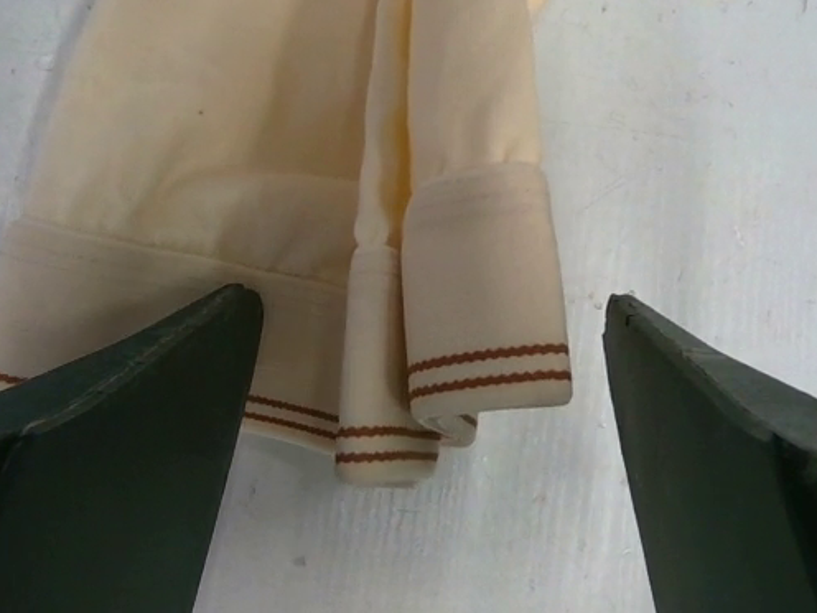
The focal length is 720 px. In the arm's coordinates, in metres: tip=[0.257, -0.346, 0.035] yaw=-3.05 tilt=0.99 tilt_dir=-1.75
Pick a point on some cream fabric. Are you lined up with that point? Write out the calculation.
Cream fabric: pixel (289, 152)
Spot straight below the gripper: (427, 307)
Error right in the image: about -0.027 m
Error up in the image: about 0.034 m
Image right, in the arm's axes = (cos(yaw), sin(yaw)) = (cos(-3.05), sin(-3.05)) = (-0.996, -0.091)
Image up, in the arm's axes = (-sin(yaw), cos(yaw)) = (0.091, -0.996)
Move = error right * image right + error up * image up = -0.027 * (-0.996, -0.091) + 0.034 * (0.091, -0.996) = (0.030, -0.031) m
New position = tip + move = (0.257, -0.346) + (0.030, -0.031) = (0.287, -0.377) m
Length of the move = sqrt(0.030^2 + (-0.031)^2) = 0.043 m
Lined up (within 0.02 m)? 0.043 >= 0.02, so no
